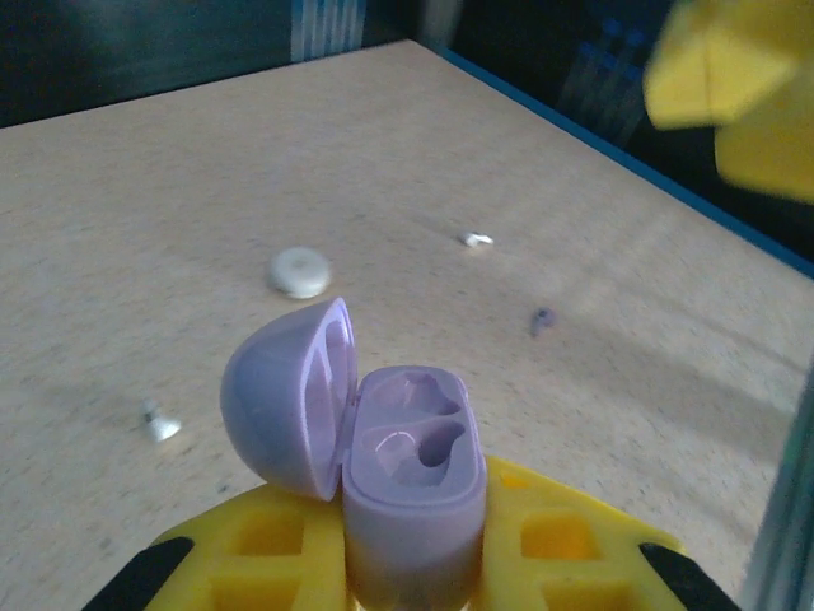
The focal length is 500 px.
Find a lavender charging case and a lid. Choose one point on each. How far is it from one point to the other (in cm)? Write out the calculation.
Lavender charging case: at (397, 435), depth ≈ 7.4 cm
Lid: at (289, 378), depth ≈ 6.4 cm
Difference in the image plane ≈ 1.7 cm
Depth difference = 7.4 - 6.4 = 1.0 cm
Distance = √(difference in the image plane² + depth difference²) = √(1.7² + 1.0²) = 2.0 cm
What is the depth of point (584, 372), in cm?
42.2
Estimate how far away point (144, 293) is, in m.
0.378
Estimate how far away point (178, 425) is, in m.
0.317
